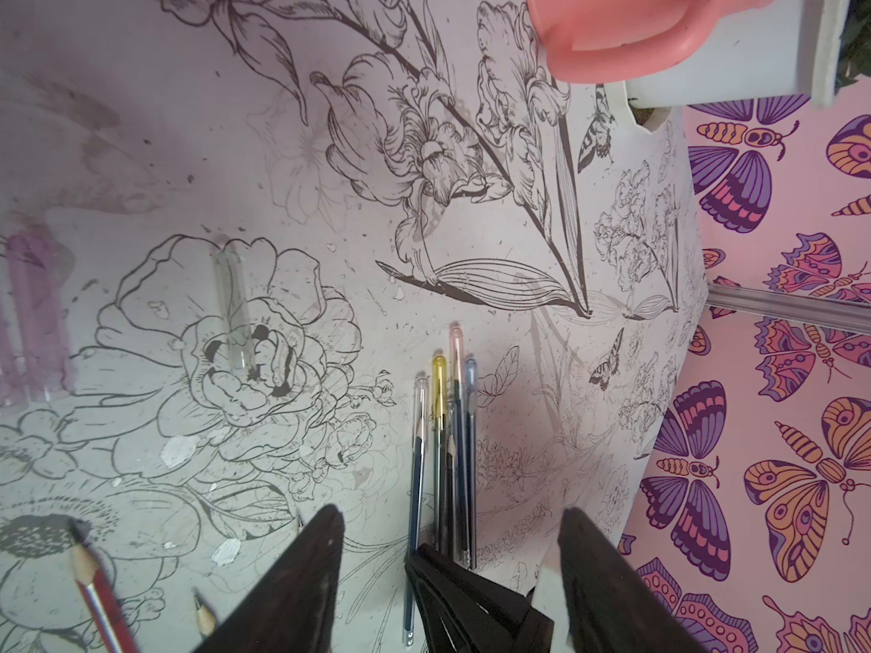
**For the next grasp on the red pencil at column 89, row 574, shift left or shift right?**
left

**Along the gripper's pointing direction, would the red pencil at column 89, row 574 lie beyond a 7.2 millimetres advance? (yes/no)**
Yes

**Looking through the gripper camera, what's the vertical distance between the gripper's aim line and the red pencil at column 89, row 574 (mm)?**
51 down

